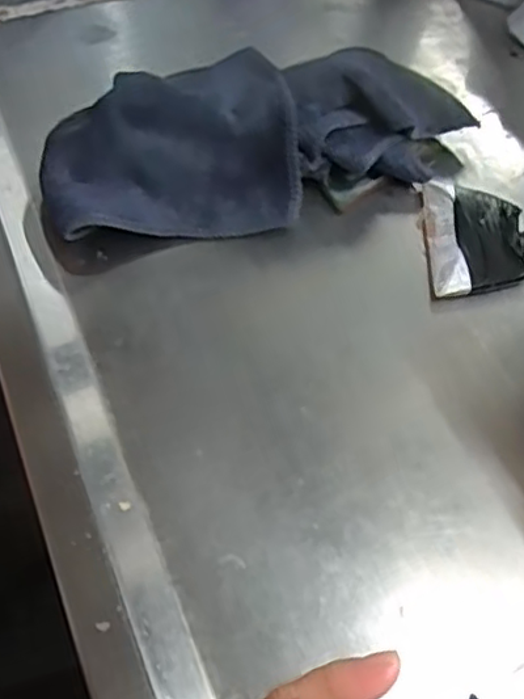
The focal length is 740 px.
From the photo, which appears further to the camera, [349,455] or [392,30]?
[392,30]

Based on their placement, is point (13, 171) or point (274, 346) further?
point (13, 171)

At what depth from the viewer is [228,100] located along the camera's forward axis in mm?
421

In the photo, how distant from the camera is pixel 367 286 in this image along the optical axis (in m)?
0.412

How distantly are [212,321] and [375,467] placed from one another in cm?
11.5

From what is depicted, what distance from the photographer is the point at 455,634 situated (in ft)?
1.020

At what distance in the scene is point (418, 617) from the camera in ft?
1.027

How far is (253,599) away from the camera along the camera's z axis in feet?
1.036

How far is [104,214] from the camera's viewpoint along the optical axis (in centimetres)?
41.1

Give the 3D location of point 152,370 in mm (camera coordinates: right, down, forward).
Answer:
(-56, 11, 377)

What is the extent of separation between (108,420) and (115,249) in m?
0.107

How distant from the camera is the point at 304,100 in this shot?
16.66 inches

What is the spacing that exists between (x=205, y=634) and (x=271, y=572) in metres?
0.038

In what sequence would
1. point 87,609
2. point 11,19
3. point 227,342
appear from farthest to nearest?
point 11,19 > point 227,342 > point 87,609

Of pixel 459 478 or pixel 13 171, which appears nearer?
pixel 459 478

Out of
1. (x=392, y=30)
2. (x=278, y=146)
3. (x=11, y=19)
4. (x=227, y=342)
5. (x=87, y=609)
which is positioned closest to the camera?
(x=87, y=609)

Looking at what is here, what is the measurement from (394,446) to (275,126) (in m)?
0.195

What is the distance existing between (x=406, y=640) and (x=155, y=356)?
0.182 meters

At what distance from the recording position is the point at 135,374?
37.5 cm

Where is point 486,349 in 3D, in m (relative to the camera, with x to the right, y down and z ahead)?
(0.120, 0.000, 0.393)

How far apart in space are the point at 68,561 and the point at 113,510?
29 mm

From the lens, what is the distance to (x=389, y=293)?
40.9 centimetres

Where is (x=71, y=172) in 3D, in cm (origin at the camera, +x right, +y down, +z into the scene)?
(-10.7, -10.0, 41.7)
